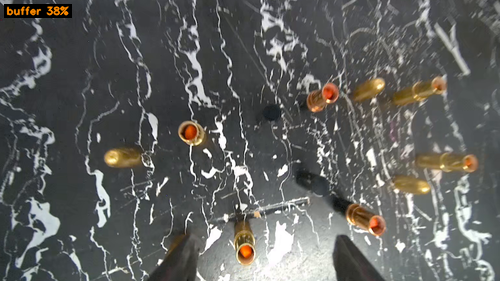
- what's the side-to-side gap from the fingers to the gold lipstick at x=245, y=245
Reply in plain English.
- 2.0cm left.
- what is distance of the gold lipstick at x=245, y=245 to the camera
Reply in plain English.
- Close to 18.8cm.
